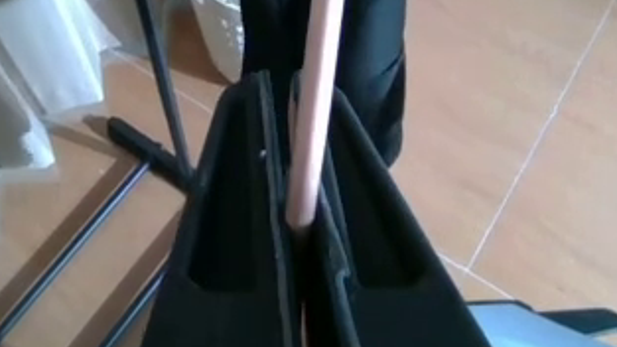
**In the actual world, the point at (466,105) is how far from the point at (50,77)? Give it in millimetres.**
834

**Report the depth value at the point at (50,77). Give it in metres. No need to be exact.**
1.17

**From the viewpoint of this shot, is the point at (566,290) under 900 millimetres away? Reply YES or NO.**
NO

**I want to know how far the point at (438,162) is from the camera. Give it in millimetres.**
1300

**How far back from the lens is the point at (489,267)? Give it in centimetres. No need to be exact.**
122

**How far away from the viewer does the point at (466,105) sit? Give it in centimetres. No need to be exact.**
136

